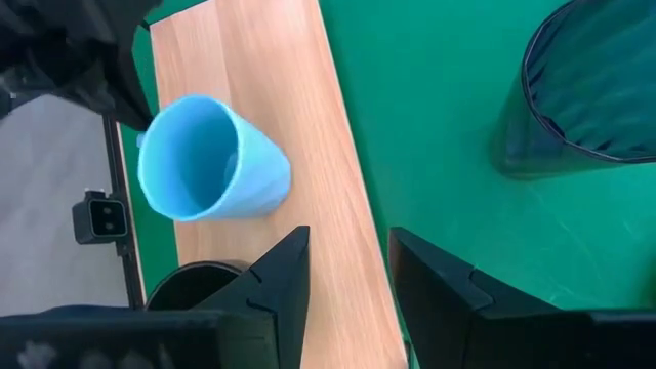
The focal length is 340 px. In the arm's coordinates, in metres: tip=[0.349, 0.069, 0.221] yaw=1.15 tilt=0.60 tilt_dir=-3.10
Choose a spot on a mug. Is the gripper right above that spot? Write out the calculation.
Mug: at (209, 159)
Spot straight below the gripper: (405, 240)
Gap right in the image ≈ -0.163 m
Gap up in the image ≈ 0.071 m
Image right, in the arm's axes = (cos(yaw), sin(yaw)) = (cos(1.15), sin(1.15)) = (0.408, 0.913)
Image up, in the arm's axes = (-sin(yaw), cos(yaw)) = (-0.913, 0.408)
Move = gap right * image right + gap up * image up = -0.163 * (0.408, 0.913) + 0.071 * (-0.913, 0.408) = (-0.131, -0.120) m
Target = tip + move = (0.349, 0.069) + (-0.131, -0.120) = (0.218, -0.051) m
Length of the move = sqrt((-0.131)^2 + (-0.120)^2) = 0.178 m
Lined up (within 0.02 m)? 0.178 >= 0.02, so no
